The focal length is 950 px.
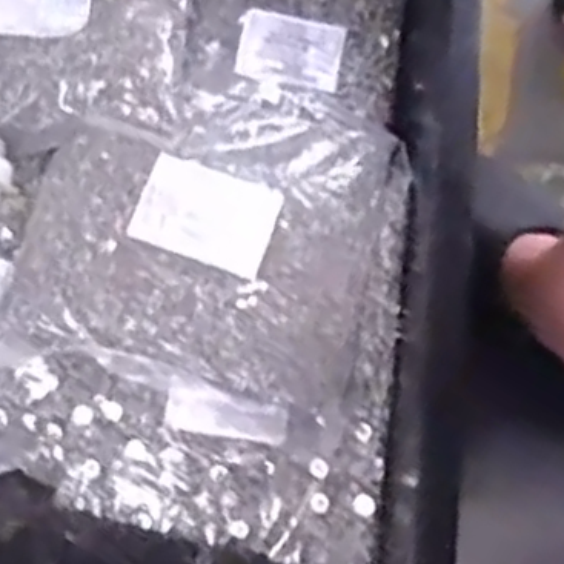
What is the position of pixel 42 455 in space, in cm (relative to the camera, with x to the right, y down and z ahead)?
(-12.4, 9.0, 48.9)

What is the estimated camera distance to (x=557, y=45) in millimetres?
852

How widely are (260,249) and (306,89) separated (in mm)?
116

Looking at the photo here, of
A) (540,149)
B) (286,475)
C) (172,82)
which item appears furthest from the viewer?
(540,149)

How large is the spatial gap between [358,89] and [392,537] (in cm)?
25.2

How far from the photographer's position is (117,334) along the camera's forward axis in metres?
0.47

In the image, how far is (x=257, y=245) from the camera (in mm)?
488

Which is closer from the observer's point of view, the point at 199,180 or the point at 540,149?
the point at 199,180

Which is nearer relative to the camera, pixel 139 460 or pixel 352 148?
pixel 139 460

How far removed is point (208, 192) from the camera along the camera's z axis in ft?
1.61

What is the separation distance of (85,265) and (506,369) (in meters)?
0.39

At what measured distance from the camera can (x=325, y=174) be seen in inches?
20.27

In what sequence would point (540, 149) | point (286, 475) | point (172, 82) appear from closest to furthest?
point (286, 475), point (172, 82), point (540, 149)

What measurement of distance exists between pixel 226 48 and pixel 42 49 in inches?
4.21

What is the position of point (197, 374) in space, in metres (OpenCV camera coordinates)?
(-0.042, 0.046, 0.474)

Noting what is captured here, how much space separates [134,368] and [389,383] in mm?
128

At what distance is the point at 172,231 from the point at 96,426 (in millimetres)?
107

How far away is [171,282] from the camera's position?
0.48 metres

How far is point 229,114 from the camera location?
0.53 meters

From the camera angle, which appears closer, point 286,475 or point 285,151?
point 286,475

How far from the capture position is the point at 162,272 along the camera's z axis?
1.575ft

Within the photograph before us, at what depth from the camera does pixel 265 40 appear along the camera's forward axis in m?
0.55

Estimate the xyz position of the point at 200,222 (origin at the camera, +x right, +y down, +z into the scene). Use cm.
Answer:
(-4.2, -3.1, 48.7)
